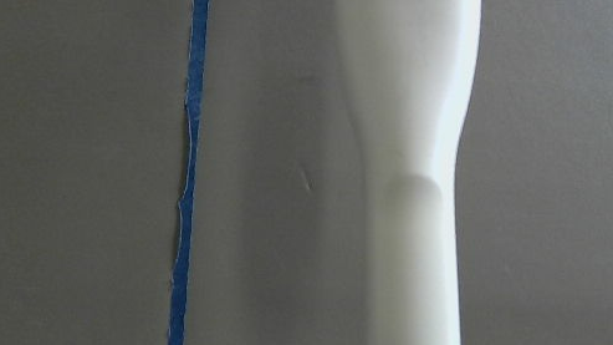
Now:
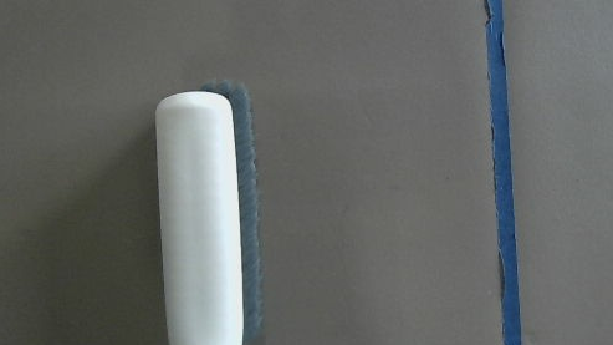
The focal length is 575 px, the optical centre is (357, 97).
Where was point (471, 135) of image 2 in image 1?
out of view
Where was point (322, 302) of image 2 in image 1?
out of view
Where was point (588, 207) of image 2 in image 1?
out of view
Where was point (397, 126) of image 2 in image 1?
out of view
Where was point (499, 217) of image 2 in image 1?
out of view
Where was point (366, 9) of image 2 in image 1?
out of view
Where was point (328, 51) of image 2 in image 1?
out of view
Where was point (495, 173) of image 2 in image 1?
out of view
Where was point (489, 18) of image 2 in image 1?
out of view
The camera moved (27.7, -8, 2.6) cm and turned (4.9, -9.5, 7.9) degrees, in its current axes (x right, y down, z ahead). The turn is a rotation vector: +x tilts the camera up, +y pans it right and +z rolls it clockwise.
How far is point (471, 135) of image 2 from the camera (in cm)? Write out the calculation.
Same point in image 1: out of view, so can't triangulate
Depth by eye: about 33.5 cm
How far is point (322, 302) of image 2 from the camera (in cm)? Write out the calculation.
Same point in image 1: out of view, so can't triangulate
Depth by eye: about 34.0 cm
